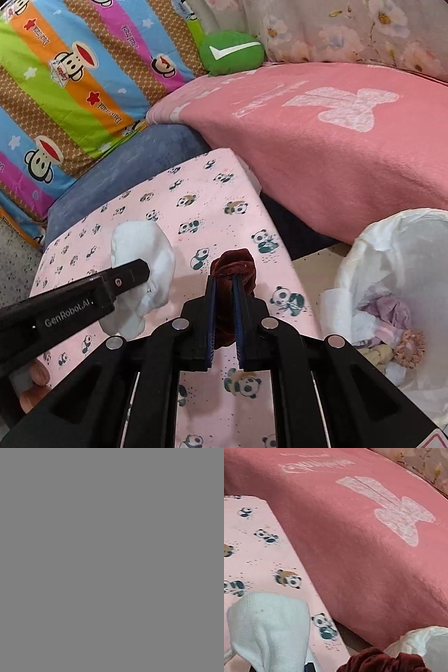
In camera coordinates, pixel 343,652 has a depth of 9.5 inches.
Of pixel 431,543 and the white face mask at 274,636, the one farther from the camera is pixel 431,543.
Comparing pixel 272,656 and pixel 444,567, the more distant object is pixel 444,567.
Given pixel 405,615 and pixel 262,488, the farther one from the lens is pixel 262,488.
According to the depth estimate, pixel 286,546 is 13.0 inches from the camera.
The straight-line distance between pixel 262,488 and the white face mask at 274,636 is 17.7 inches.
